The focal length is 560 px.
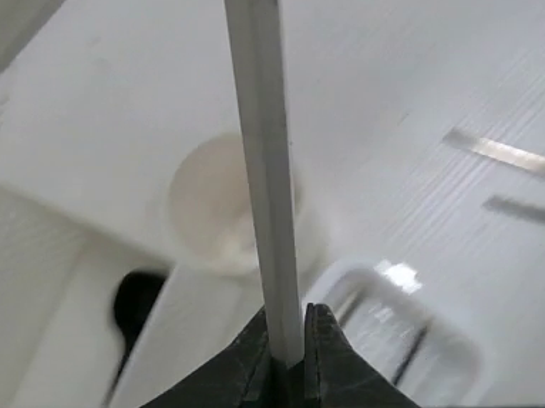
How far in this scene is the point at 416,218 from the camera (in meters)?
0.34

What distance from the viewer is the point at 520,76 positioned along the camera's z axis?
0.35 metres

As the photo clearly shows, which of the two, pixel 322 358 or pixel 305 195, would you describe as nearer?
pixel 322 358

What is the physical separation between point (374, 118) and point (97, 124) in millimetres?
202

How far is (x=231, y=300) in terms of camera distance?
0.34m

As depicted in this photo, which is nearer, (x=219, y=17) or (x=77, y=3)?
(x=219, y=17)

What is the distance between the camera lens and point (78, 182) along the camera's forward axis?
0.41 metres

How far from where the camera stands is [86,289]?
15.15 inches

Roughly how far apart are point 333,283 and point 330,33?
0.593ft

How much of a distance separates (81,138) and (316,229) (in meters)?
0.19

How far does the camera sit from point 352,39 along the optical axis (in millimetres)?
384

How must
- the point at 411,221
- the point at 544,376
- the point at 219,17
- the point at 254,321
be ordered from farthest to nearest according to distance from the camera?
the point at 219,17
the point at 411,221
the point at 544,376
the point at 254,321

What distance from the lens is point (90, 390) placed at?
0.36m

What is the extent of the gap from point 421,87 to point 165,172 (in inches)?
7.16

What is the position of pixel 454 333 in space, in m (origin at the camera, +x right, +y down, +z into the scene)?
(0.107, 0.076, 0.314)

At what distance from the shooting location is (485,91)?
1.146 ft

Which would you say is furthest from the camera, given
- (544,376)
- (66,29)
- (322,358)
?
(66,29)

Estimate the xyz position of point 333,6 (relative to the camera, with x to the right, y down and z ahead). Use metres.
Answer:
(0.043, -0.136, 0.395)

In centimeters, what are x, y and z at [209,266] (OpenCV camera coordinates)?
(-3.2, 3.2, 28.6)

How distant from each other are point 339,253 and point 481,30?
0.17 m

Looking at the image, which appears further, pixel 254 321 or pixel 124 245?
pixel 124 245

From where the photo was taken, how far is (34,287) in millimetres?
358

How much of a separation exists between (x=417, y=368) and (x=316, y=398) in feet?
0.84
